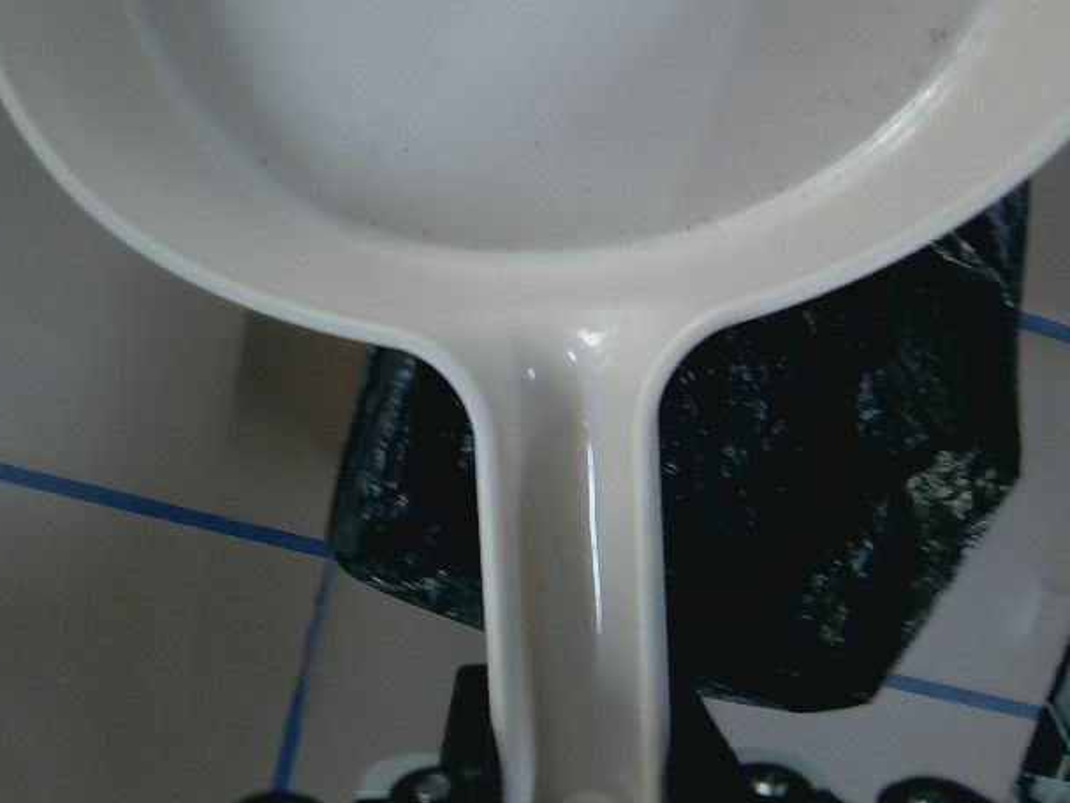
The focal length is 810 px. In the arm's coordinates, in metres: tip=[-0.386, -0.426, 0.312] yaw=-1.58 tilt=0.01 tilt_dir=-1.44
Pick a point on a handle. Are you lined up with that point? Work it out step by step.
Handle: pixel (572, 583)
Where the gripper would land: (572, 723)
Offset right in the picture: about -0.001 m
Offset up in the picture: about 0.034 m
Picture right, in the arm's axes = (cos(yaw), sin(yaw)) = (cos(-1.58), sin(-1.58)) = (-0.009, -1.000)
Picture up, in the arm's axes = (-sin(yaw), cos(yaw)) = (1.000, -0.009)
Move = offset right * picture right + offset up * picture up = -0.001 * (-0.009, -1.000) + 0.034 * (1.000, -0.009) = (0.034, 0.001) m
New position = tip + move = (-0.386, -0.426) + (0.034, 0.001) = (-0.352, -0.425) m
Length of the move = sqrt(0.034^2 + 0.001^2) = 0.034 m
Lined up (within 0.02 m)? 0.034 >= 0.02, so no
